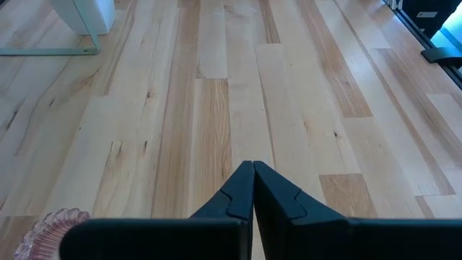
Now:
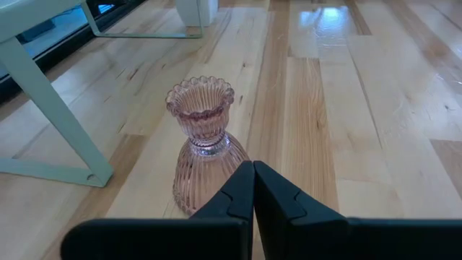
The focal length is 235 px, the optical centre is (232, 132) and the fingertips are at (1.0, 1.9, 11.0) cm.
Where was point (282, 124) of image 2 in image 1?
[188, 178]
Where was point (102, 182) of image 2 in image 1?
out of view
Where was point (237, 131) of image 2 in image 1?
[140, 195]
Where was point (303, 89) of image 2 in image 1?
[210, 123]
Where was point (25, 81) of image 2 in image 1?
out of view
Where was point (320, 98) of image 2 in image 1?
[227, 135]
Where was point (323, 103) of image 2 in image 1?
[228, 142]
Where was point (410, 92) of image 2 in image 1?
[308, 118]
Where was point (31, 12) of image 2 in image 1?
out of view
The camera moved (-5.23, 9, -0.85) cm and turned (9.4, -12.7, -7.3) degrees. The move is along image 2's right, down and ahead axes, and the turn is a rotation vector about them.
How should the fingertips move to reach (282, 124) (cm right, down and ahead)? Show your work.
In image 1: (188, 178)
Lens distortion: small
With the camera's turn undone = (188, 178) rotated by (-9.4, 12.7, 7.3) degrees = (232, 216)
Shift in y = 216 - 124 = 92 px
Pixels from centre = 216 - 132 = 84 px
Depth = (focal length * move down - pixels from centre * move ahead) / shift = (235 * 9 - 84 * (-0.85)) / 92 = (2115 - (-71.4)) / 92 = 2186.4 / 92 = 23.8 cm
Right of the camera = (x - centre x) * depth / focal length = (282 - 232) * 23.8 / 235 = 5.1 cm
Down from the camera = (y - centre y) * depth / focal length = (124 - 132) * 23.8 / 235 = -0.8 cm
Offset = (right, down, depth) - fingertips = (5.1, -0.8, 23.8) - (1.0, 1.9, 11.0) = (4.1, -2.7, 12.8) cm
Would the fingertips close on that exact spot? no
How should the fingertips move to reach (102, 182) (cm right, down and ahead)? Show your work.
In image 1: out of view, so can't triangulate
Estimated depth: about 19.9 cm
Right of the camera: about -11.2 cm
Down from the camera: about 4.3 cm
Offset = (right, down, depth) - fingertips = (-11.2, 4.3, 19.9) - (1.0, 1.9, 11.0) = (-12.2, 2.4, 8.9) cm
Would the fingertips close on that exact spot? no
